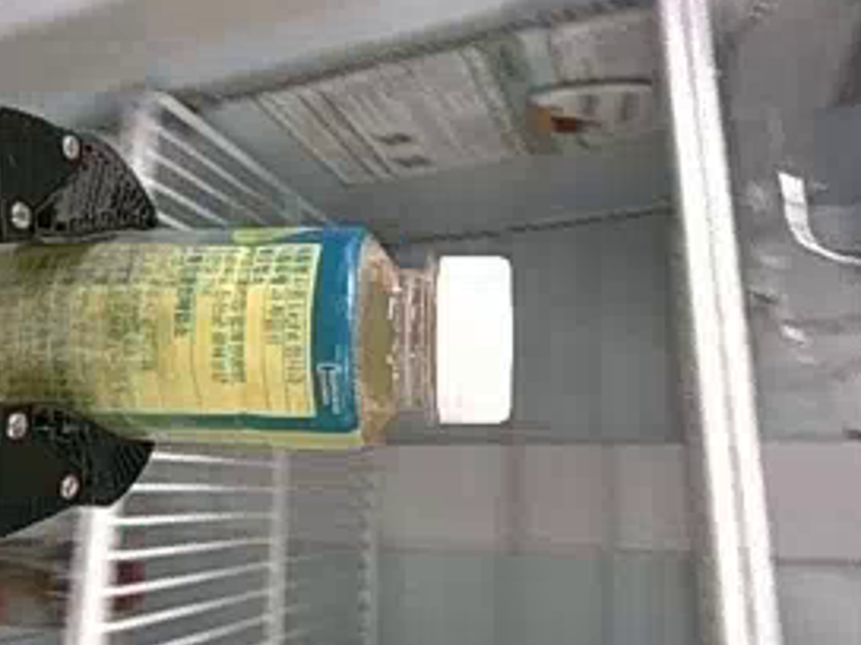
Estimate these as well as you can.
What's the distance from my viewpoint to the white cap at (x=476, y=292), in inches?
6.1
Before I go further, how long is the white cap at (x=476, y=292), in inches?
1.5
Find the true width of the white cap at (x=476, y=292). Give it in inches.
0.6
